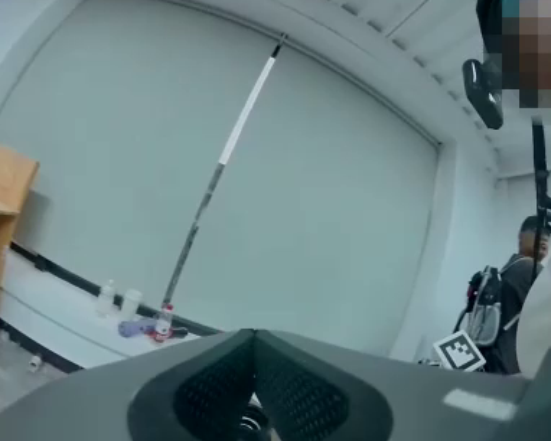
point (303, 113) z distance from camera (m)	1.43
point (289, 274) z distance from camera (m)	1.31
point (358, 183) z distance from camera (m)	1.53
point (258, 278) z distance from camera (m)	1.25
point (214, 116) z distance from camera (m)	1.23
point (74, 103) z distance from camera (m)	0.94
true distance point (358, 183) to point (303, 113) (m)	0.63
